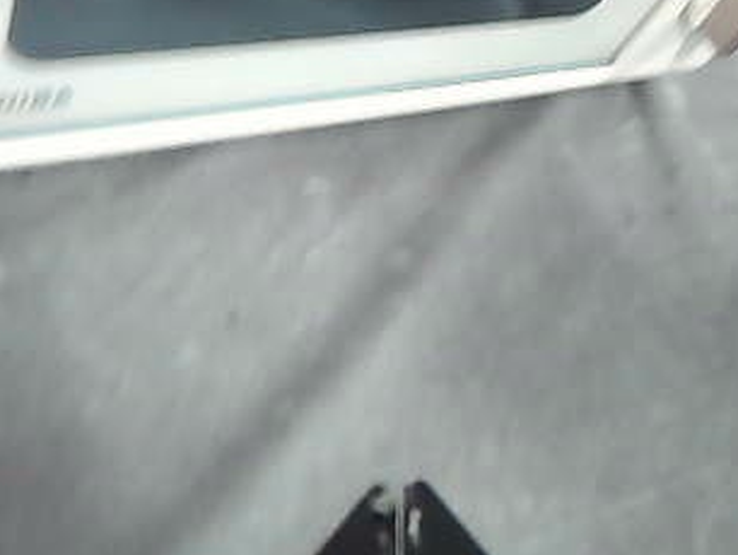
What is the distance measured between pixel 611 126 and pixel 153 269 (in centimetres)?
23.4

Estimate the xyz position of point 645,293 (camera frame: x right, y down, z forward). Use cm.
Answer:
(11.6, 0.7, 45.9)

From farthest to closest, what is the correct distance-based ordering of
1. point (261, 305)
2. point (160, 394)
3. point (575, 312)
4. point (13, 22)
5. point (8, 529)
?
point (575, 312) > point (261, 305) > point (160, 394) > point (8, 529) > point (13, 22)

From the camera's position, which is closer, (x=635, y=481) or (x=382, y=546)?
(x=382, y=546)

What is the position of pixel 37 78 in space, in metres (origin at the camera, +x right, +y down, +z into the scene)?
(-0.096, -0.058, 0.321)

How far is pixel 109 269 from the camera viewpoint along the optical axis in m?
0.371

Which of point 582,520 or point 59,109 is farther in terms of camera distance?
point 582,520

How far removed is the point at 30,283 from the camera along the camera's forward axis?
35.7cm

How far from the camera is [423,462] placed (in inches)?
14.97

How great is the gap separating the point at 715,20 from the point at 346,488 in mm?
250

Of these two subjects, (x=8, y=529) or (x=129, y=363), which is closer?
(x=8, y=529)

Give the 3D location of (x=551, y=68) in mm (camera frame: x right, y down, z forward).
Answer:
(76, -87, 452)

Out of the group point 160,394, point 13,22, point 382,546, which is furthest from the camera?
point 160,394

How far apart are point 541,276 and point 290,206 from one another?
10.7 centimetres

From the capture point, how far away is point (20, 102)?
32.8 centimetres

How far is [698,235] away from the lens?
0.488 meters

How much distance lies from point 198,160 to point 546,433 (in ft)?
0.537

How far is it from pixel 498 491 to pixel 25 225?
0.185 m

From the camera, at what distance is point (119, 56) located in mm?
328

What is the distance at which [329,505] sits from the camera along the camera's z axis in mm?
359

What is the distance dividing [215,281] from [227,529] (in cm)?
8.8

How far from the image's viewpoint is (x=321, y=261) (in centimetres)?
40.5

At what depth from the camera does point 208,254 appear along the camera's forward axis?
1.275ft
